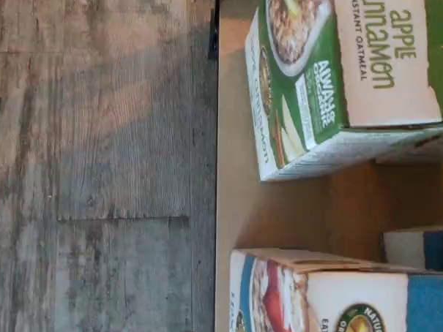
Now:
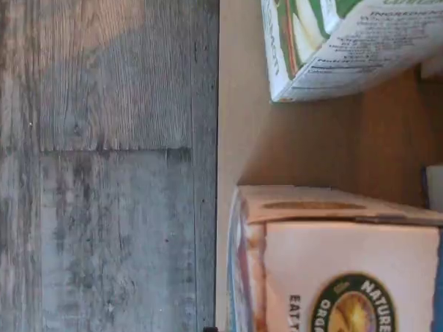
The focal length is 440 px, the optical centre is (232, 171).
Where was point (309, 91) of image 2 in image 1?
[291, 175]
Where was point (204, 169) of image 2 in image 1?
[200, 234]
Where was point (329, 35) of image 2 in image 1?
[308, 150]
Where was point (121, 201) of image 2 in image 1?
[127, 263]
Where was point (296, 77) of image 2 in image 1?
[283, 168]
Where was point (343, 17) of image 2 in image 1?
[318, 143]
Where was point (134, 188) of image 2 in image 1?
[139, 251]
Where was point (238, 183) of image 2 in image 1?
[235, 247]
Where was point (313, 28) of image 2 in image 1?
[297, 143]
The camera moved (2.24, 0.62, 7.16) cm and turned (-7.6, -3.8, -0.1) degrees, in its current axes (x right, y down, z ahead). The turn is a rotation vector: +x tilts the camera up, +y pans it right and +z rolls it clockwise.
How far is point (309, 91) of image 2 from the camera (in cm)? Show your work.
Match in image 1: (291, 175)
Lens distortion: small
Corrected for the turn = (291, 175) rotated by (7.6, 3.8, 0.1) degrees = (322, 116)
Disparity in y = 116 - 91 = 25 px
Pixels from centre = 116 - 171 = -55 px
Depth = (focal length · move down - pixels from centre · move ahead) / disparity = (440 · 0.62 - (-55) · 7.16) / 25 = (272.8 - (-393.8)) / 25 = 666.6 / 25 = 26.7 cm
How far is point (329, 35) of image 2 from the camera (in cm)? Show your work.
Match in image 1: (308, 150)
Lens distortion: small
Corrected for the turn = (308, 150) rotated by (7.6, 3.8, 0.1) degrees = (340, 90)
Disparity in y = 90 - 35 = 55 px
Pixels from centre = 90 - 171 = -81 px
Depth = (focal length · move down - pixels from centre · move ahead) / disparity = (440 · 0.62 - (-81) · 7.16) / 55 = (272.8 - (-579.96)) / 55 = 852.76 / 55 = 15.5 cm
